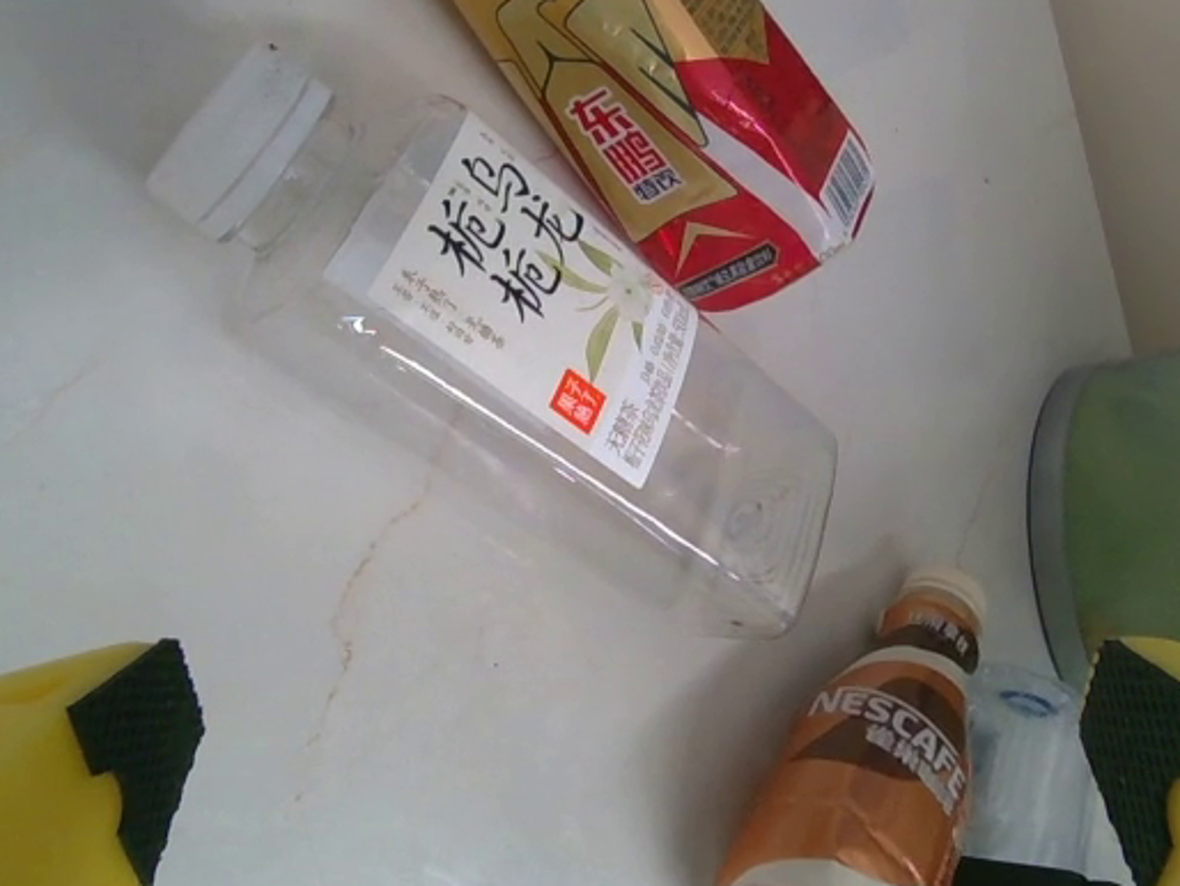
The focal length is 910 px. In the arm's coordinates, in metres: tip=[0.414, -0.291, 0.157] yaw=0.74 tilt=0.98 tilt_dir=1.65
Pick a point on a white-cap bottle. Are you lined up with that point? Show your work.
White-cap bottle: pixel (572, 377)
Where the gripper would land if lowered straight down: (202, 644)
Gap right in the picture: about 0.058 m
Gap up in the picture: about 0.058 m
Picture right, in the arm's axes = (cos(yaw), sin(yaw)) = (cos(0.74), sin(0.74)) = (0.738, 0.674)
Picture up, in the arm's axes = (-sin(yaw), cos(yaw)) = (-0.674, 0.738)
Move = gap right * picture right + gap up * picture up = 0.058 * (0.738, 0.674) + 0.058 * (-0.674, 0.738) = (0.004, 0.082) m
Target = tip + move = (0.414, -0.291) + (0.004, 0.082) = (0.418, -0.209) m
Length of the move = sqrt(0.004^2 + 0.082^2) = 0.082 m
Lined up (within 0.02 m)? 0.082 >= 0.02, so no
